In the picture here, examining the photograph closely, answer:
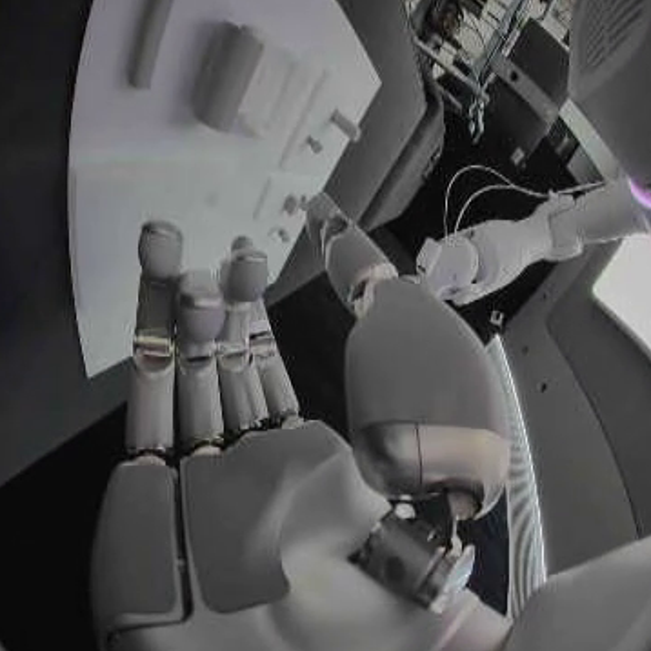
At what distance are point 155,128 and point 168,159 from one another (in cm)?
2.3

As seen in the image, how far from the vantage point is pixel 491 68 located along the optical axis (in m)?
0.788

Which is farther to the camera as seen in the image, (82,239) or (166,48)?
(82,239)

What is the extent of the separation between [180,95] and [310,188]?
0.265m

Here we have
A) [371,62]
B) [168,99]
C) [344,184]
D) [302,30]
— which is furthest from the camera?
[344,184]

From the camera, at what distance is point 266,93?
6.81 inches

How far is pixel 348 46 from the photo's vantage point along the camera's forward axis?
20.2 cm

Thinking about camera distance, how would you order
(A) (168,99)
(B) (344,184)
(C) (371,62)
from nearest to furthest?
1. (A) (168,99)
2. (C) (371,62)
3. (B) (344,184)

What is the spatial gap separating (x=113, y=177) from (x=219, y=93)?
8.5 centimetres

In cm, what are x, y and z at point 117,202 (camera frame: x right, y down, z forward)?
(-14.4, -6.4, 12.2)

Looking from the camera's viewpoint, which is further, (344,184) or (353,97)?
(344,184)

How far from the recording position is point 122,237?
14.3cm

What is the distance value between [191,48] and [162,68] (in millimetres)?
22

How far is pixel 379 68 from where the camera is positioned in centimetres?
28.5

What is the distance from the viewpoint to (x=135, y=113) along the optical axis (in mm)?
98

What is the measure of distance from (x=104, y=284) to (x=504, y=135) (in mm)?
1597

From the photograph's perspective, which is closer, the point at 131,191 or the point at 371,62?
the point at 131,191

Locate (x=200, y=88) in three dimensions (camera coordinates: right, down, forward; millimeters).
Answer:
(-85, -129, 121)

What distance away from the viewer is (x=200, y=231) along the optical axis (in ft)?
0.728

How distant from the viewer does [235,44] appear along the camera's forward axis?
0.338 feet

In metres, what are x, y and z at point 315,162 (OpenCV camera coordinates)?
(-0.012, -0.189, 0.325)

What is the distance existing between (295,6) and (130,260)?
222mm

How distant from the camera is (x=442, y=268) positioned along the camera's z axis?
1.113 feet
